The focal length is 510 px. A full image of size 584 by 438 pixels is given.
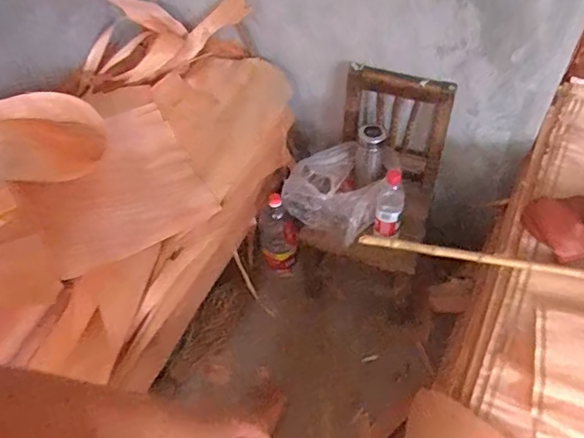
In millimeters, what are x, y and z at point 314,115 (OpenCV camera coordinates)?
(71, -323, 1580)

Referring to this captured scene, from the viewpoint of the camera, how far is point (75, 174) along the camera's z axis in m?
1.110

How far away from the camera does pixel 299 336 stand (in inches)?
60.31

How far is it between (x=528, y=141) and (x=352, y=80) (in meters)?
0.478

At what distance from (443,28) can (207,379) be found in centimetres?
109.1

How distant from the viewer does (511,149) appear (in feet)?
4.267

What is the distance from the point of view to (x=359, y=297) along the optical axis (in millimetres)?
1532

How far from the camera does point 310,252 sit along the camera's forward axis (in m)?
1.598

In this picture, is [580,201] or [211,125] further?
[211,125]

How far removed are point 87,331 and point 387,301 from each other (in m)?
0.846

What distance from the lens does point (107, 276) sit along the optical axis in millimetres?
1066

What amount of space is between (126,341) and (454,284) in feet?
2.885

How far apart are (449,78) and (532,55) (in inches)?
7.70

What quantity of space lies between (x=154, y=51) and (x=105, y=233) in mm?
593

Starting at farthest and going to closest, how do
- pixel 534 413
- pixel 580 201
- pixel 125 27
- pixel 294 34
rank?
pixel 294 34
pixel 125 27
pixel 580 201
pixel 534 413

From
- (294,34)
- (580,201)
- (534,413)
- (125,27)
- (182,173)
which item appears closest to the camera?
(534,413)

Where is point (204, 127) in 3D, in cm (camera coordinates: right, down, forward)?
(-24.3, -25.4, 140.1)

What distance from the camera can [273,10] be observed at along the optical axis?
1.578m

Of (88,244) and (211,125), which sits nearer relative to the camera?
(88,244)

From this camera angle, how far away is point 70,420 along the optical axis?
44.6cm

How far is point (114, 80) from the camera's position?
1.392 m

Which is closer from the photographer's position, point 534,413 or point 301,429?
point 534,413

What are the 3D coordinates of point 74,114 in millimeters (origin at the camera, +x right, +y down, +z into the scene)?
(-504, -241, 1169)
